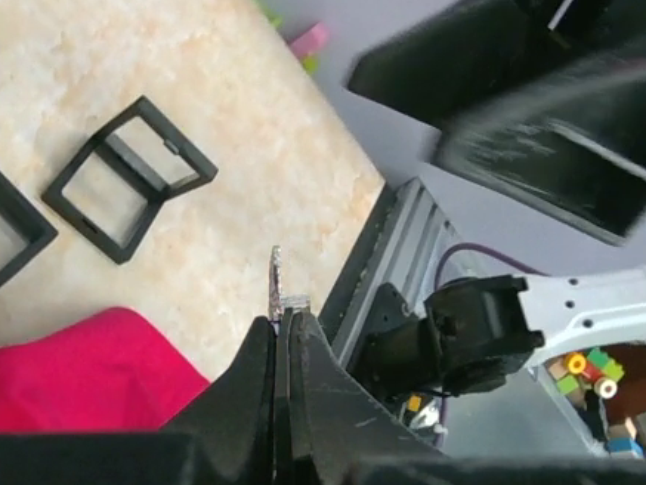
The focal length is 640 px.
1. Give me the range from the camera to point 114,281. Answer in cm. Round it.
I'd estimate 42 cm.
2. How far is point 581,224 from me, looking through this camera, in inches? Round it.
8 in or so.
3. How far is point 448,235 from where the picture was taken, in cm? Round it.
That's 85 cm.
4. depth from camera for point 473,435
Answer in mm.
Somewhere near 694 mm.
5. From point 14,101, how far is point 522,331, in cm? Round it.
Straight line: 40 cm.
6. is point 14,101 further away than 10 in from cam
Yes
